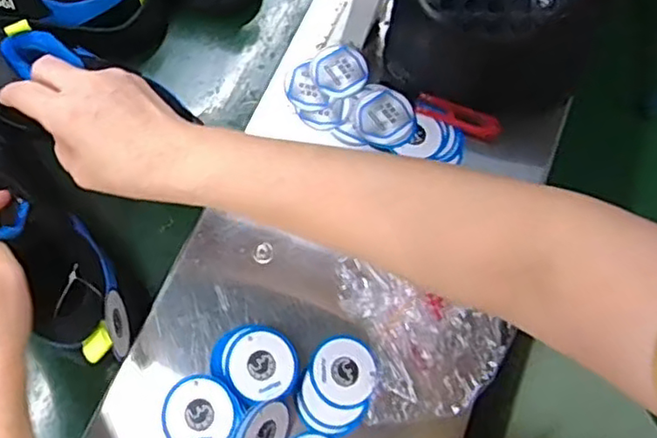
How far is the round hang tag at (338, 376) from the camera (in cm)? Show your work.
Opposite edges: (343, 336), (343, 407)
Physical size ≈ 5.2 cm
Apparent size = 407 - 336 = 71 px
Focal length ≈ 630 px
Depth = focal length · physical size / apparent size = 630 · 5.2 / 71 = 46.1 cm
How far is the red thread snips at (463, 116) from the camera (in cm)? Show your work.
Opposite edges: (414, 103), (501, 133)
Physical size ≈ 7.7 cm
Apparent size = √((501 - 414)² + (133 - 103)²) = 92 px
Depth = focal length · physical size / apparent size = 630 · 7.7 / 92 = 52.7 cm
